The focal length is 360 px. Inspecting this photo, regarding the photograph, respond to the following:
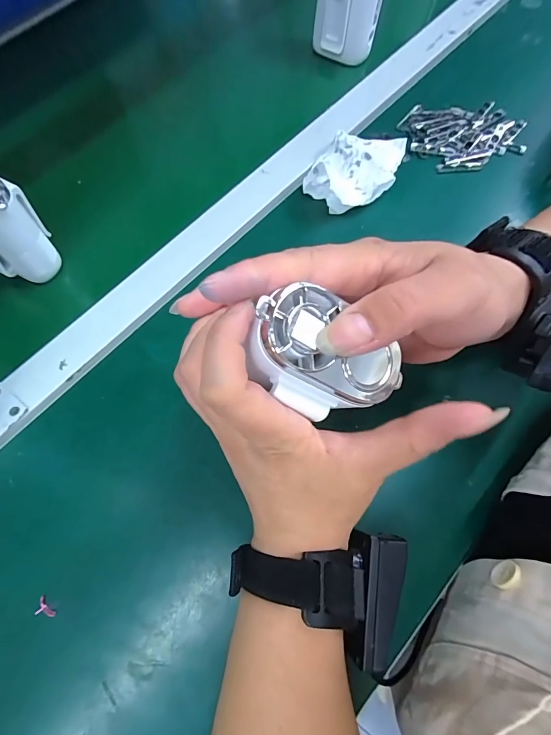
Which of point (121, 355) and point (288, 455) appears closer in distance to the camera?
point (288, 455)

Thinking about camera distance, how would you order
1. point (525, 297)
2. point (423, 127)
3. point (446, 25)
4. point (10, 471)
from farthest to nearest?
point (446, 25) > point (423, 127) > point (10, 471) > point (525, 297)

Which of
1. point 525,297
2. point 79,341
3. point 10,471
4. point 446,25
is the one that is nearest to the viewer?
point 525,297

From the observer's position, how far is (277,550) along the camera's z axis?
0.573 ft

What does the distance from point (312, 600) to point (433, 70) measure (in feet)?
1.83

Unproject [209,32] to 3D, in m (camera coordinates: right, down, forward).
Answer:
(-0.122, -0.574, 0.668)

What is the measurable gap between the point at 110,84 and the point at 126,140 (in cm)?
8.5

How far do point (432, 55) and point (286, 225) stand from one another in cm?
29.6

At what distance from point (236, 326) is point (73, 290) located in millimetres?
299

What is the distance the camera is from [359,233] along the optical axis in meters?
0.36

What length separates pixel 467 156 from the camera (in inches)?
15.58

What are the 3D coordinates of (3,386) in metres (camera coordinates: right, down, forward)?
(-0.221, 0.016, 0.270)

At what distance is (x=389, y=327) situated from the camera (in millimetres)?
143

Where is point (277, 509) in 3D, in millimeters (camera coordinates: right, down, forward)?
(0, 69, 168)

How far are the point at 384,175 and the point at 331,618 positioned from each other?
0.36 meters

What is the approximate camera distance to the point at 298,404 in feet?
0.52

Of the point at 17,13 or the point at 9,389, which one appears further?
the point at 17,13

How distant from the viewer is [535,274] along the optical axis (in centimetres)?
19.3

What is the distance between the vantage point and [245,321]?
144mm

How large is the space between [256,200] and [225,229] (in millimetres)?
45

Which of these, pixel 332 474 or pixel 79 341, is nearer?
pixel 332 474

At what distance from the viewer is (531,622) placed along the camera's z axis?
0.538 feet

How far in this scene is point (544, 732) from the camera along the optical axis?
0.13 meters
